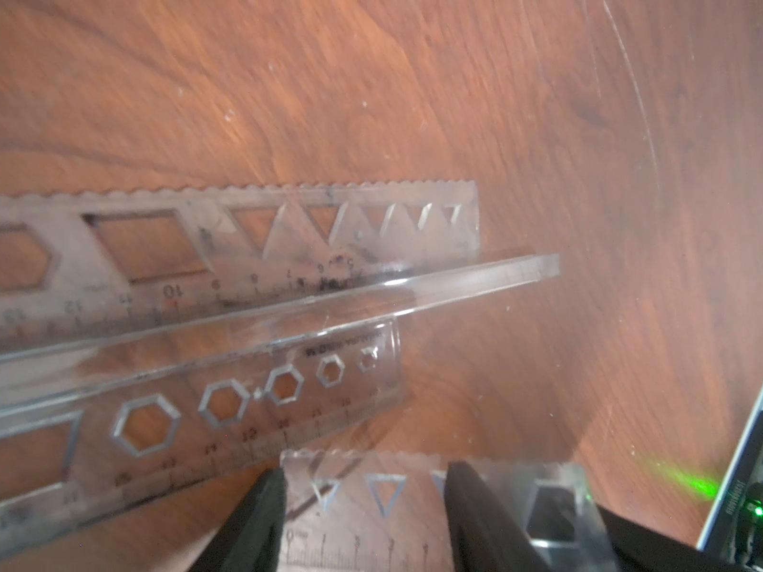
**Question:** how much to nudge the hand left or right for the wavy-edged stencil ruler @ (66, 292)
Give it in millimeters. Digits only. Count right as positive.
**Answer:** -67

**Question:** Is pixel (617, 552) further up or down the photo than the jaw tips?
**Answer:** down

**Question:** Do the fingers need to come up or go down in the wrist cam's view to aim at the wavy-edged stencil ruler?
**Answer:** up

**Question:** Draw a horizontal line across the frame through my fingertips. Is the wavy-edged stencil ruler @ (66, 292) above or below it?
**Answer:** above

